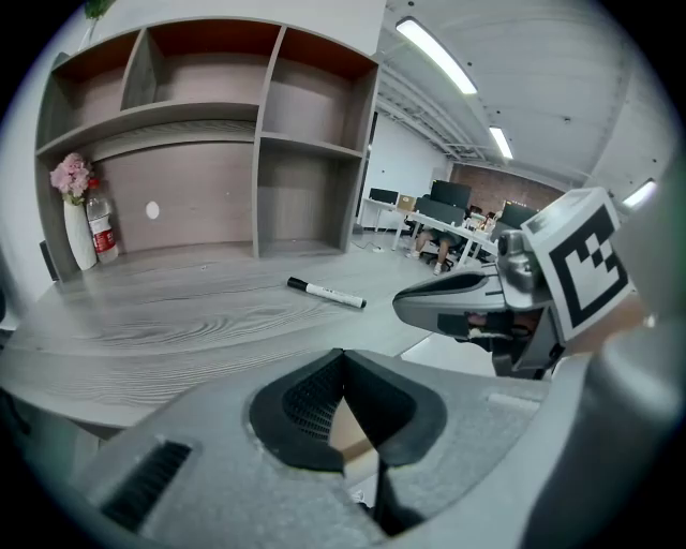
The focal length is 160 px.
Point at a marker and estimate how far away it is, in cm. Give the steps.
Location: (325, 292)
Endpoints: (287, 281), (365, 305)
Size in the image = √((365 - 287)² + (305 - 281)²) = 82 px
Actual size ≈ 14.7 cm
Depth = focal length × actual size / size in the image = 160 × 14.7 / 82 = 28.7 cm
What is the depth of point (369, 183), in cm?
336.7
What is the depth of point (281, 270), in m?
0.339
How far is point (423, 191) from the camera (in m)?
4.040
